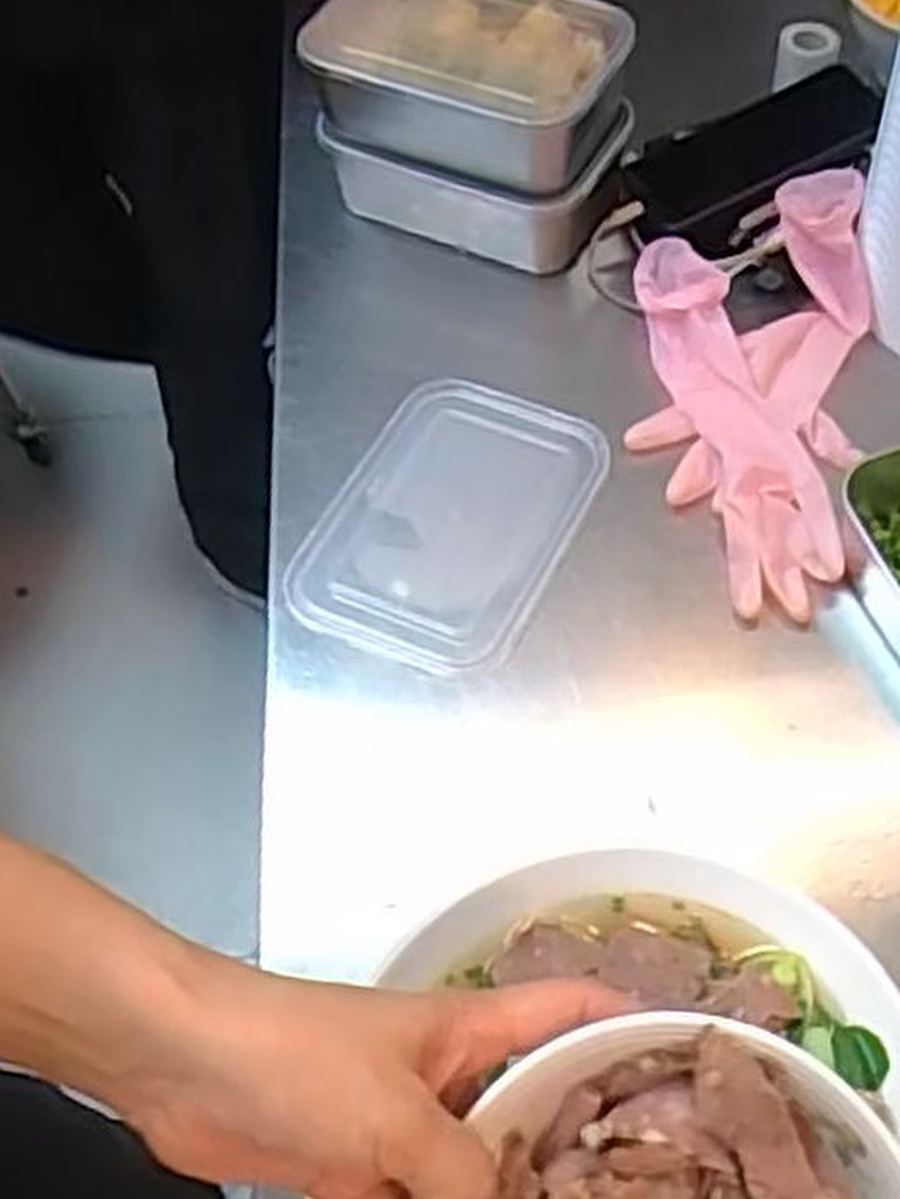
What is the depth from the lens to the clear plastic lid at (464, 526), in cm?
69.3
